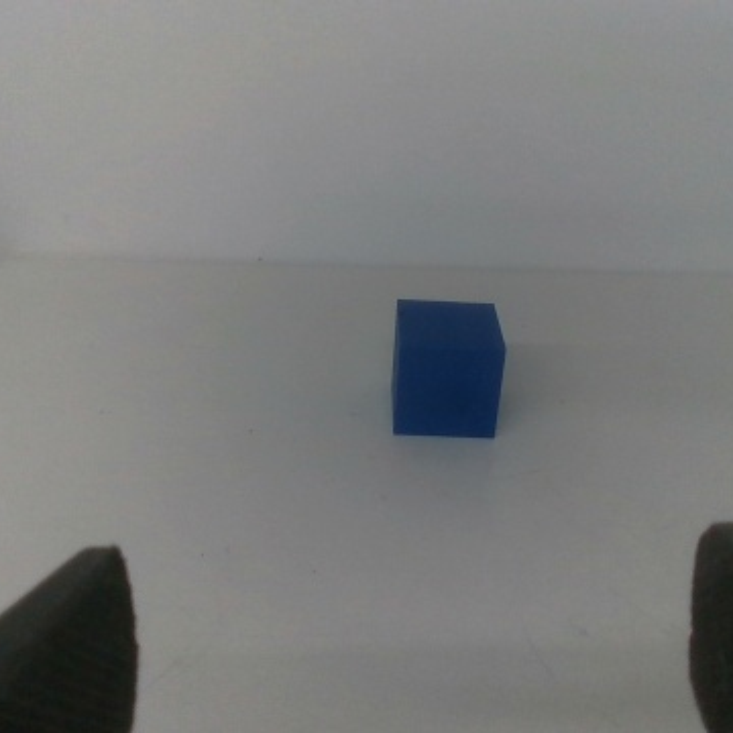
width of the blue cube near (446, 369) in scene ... 5.2 cm.
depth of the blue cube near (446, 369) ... 44.0 cm.
